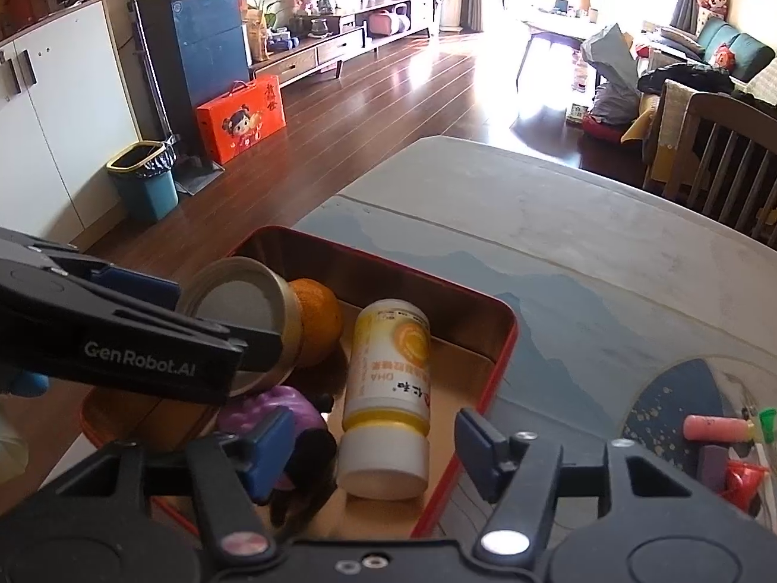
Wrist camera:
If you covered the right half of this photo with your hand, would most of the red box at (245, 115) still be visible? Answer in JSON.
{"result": "yes"}
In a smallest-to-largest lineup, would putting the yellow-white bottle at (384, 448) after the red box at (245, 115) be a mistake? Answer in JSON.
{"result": "yes"}
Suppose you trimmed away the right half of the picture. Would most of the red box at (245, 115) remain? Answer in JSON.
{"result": "yes"}
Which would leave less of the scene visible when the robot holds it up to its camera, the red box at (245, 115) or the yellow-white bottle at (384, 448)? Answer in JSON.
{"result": "the red box"}
